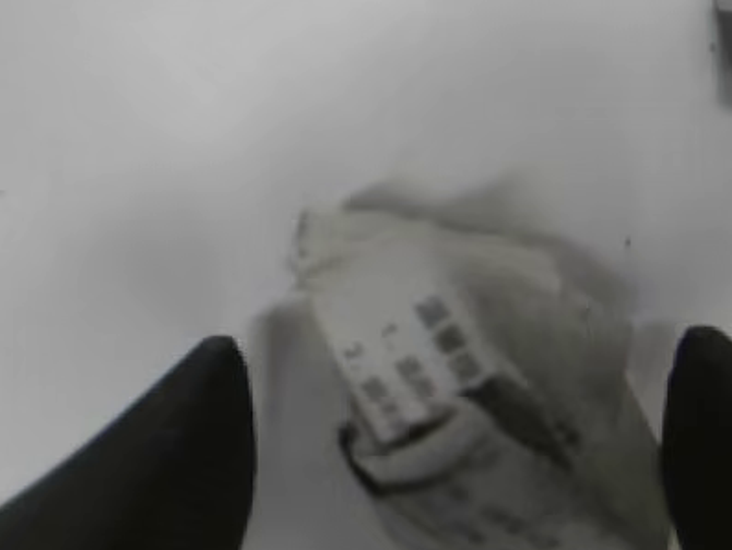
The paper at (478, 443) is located 14 mm from the end effector's fingertips.
